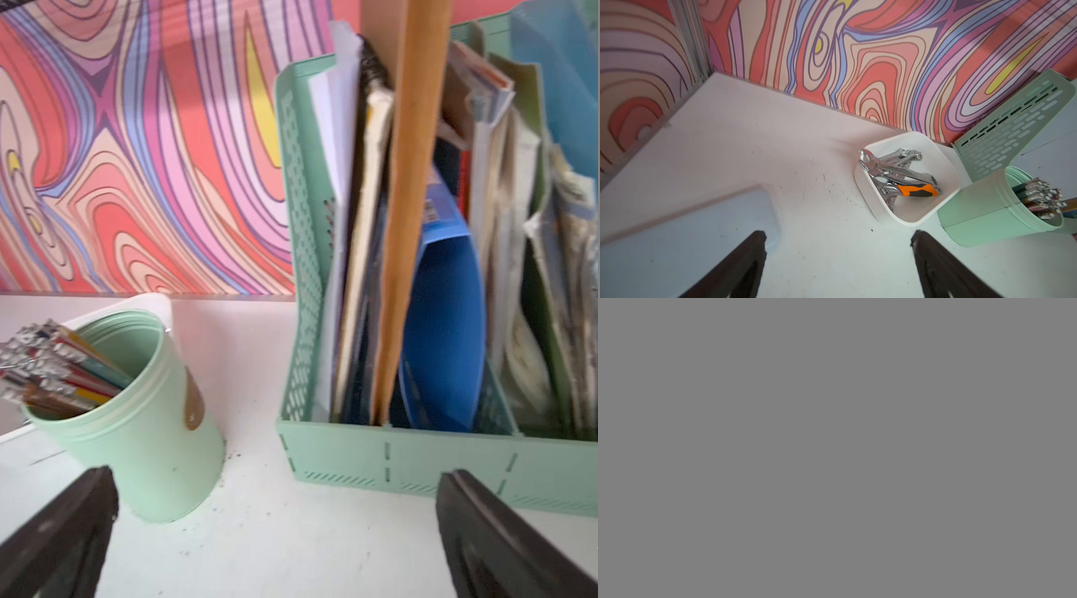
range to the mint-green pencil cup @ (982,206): 0.305 m
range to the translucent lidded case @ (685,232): 0.210 m
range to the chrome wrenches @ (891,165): 0.399 m
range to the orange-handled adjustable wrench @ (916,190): 0.374 m
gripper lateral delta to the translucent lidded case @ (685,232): 0.193 m to the left
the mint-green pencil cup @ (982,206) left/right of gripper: right
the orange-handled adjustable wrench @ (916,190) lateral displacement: 0.175 m to the right
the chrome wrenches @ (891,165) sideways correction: 0.127 m to the right
